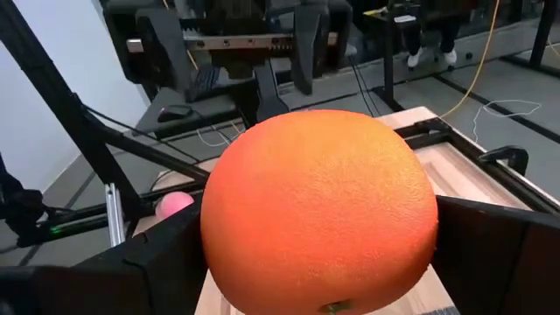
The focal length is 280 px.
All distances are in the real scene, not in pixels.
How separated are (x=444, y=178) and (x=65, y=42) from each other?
9.739 ft

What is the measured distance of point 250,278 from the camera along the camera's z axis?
7.0 centimetres

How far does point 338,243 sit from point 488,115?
261.1 centimetres

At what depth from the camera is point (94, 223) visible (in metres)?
0.64

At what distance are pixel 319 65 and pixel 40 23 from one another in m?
2.86

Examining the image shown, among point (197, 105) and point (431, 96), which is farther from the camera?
point (431, 96)

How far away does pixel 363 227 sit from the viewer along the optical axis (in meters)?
0.07

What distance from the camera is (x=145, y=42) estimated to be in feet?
0.67

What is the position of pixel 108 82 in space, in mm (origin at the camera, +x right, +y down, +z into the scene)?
(-1740, -738, 2763)

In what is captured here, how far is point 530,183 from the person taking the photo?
469mm

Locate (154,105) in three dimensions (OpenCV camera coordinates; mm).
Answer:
(-494, -198, 1067)

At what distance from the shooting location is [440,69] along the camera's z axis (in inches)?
117.70

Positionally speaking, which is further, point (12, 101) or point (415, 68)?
point (415, 68)

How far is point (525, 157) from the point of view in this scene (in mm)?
513

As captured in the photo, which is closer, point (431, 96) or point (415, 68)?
point (431, 96)

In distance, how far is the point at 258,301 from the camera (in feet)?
0.24

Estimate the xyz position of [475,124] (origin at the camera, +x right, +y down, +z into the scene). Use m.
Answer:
(1.413, -0.246, 2.089)

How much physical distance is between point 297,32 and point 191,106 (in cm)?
82.8

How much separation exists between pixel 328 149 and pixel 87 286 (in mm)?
57

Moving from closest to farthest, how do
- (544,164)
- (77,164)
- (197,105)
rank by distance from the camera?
(197,105) < (544,164) < (77,164)

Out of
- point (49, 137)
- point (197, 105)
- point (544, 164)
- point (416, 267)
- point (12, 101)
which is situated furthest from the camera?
point (49, 137)

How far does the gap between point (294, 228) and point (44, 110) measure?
320.5 centimetres

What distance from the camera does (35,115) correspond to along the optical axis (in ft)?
7.77
